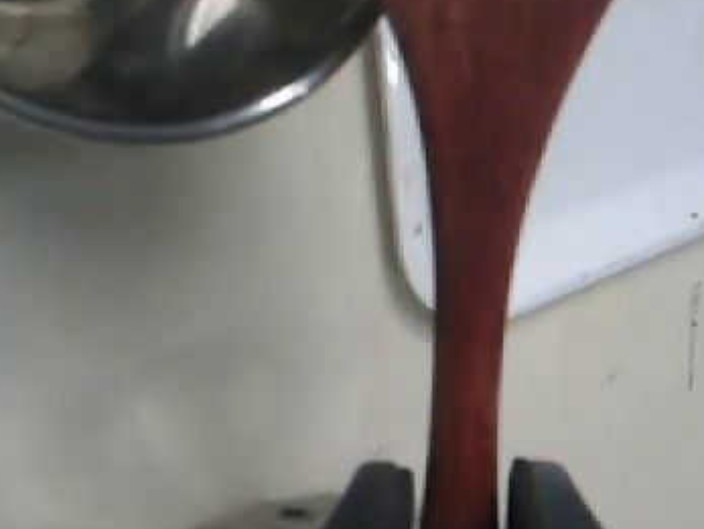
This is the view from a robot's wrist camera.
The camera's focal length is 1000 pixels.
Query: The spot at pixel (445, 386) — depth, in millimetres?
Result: 100 millimetres
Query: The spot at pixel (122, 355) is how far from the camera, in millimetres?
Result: 213 millimetres
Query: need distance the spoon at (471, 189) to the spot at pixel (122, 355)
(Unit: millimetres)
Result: 133 millimetres
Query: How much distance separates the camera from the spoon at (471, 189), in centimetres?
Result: 9.6 centimetres
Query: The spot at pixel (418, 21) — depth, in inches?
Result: 3.7 inches
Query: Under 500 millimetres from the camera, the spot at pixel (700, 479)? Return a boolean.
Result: true
